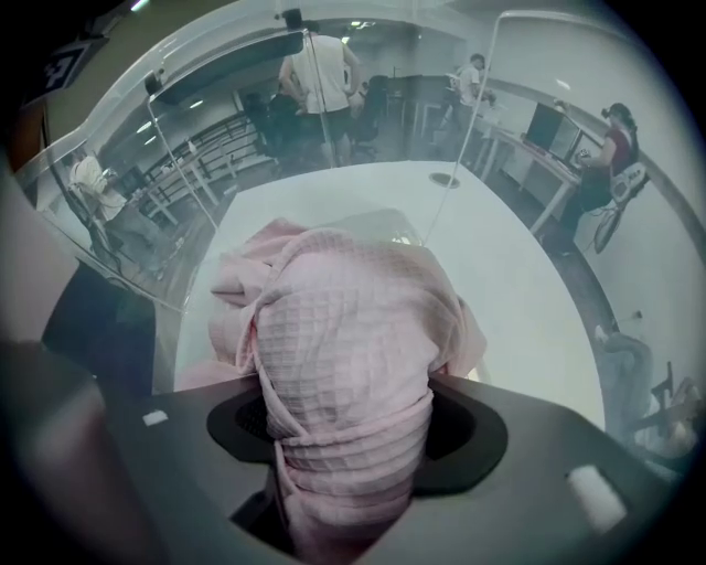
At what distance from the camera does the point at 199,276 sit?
46.2 centimetres
